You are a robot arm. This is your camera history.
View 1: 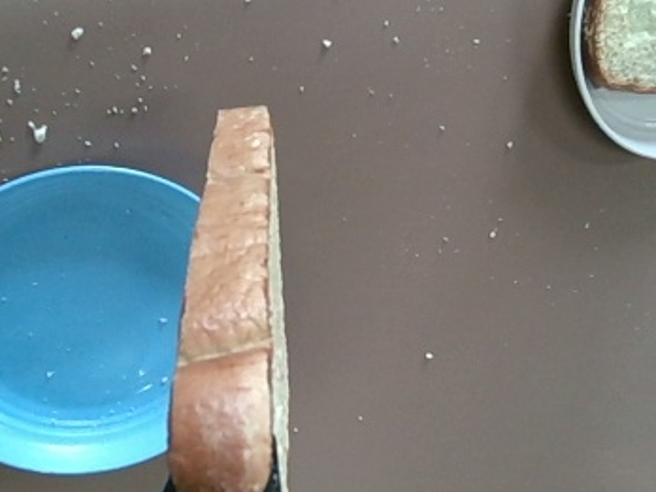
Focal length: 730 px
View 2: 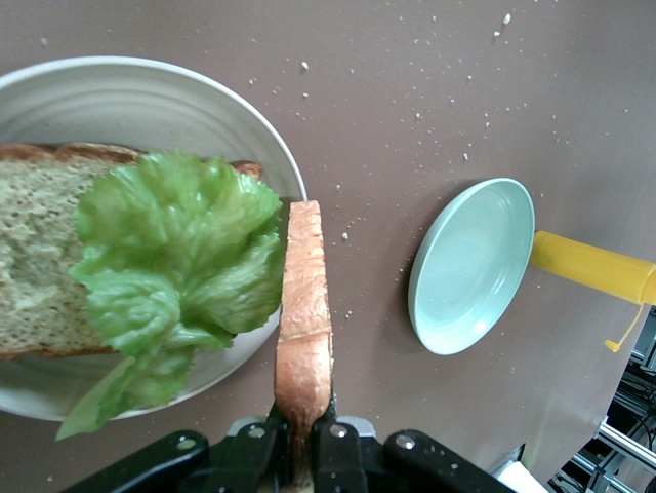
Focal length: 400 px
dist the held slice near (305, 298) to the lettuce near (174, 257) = 0.084m
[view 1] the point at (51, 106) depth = 0.371m
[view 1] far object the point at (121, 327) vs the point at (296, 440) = The point at (296, 440)
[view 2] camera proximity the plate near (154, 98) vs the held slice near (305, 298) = The held slice
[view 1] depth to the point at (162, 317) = 0.440m
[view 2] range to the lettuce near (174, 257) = 0.194m
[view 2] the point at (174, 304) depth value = 0.187m
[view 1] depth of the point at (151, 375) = 0.455m
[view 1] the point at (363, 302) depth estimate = 0.492m
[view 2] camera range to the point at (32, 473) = 0.241m
